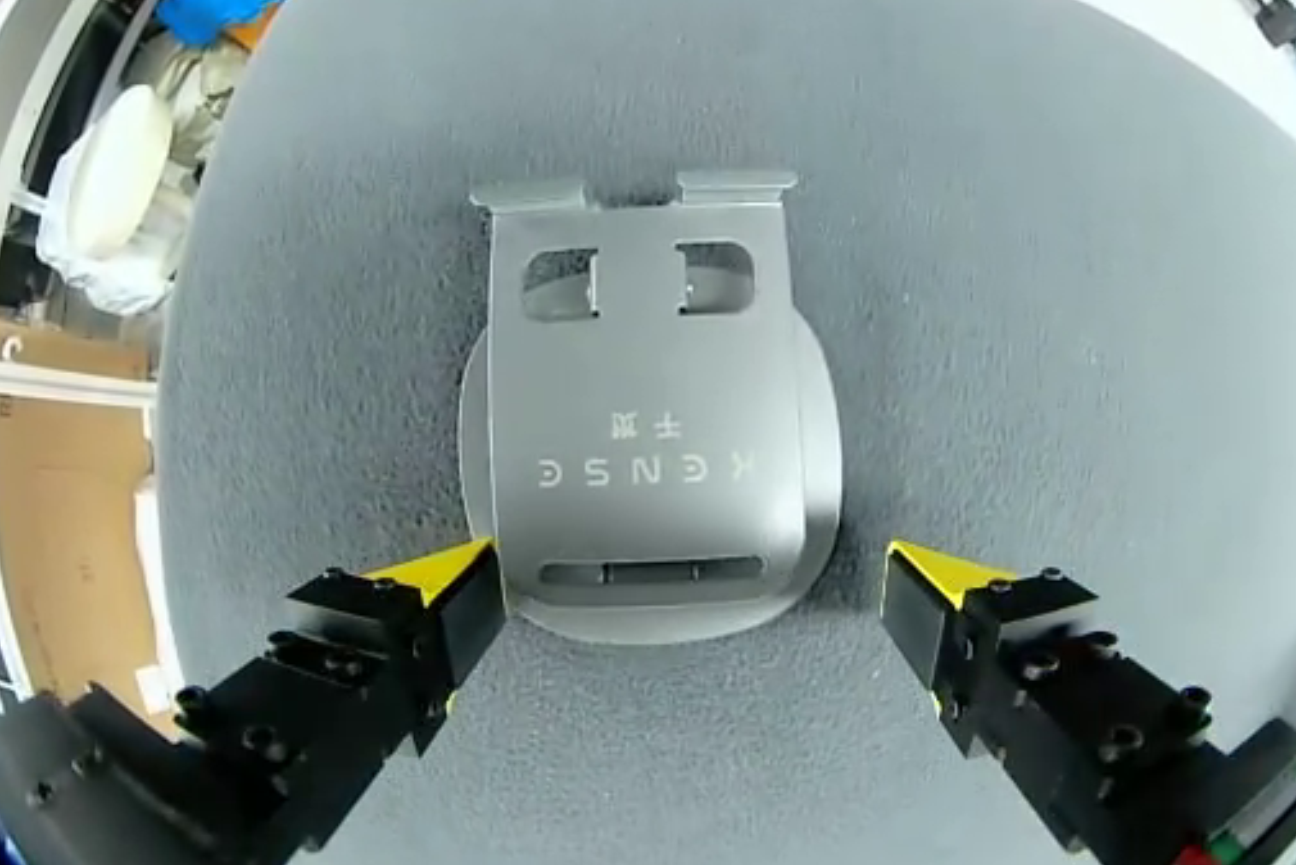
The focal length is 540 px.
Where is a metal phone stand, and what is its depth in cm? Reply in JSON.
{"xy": [645, 435], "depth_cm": 9.7}
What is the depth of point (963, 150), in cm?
12.5
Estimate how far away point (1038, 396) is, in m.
0.12
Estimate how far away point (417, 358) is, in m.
0.11
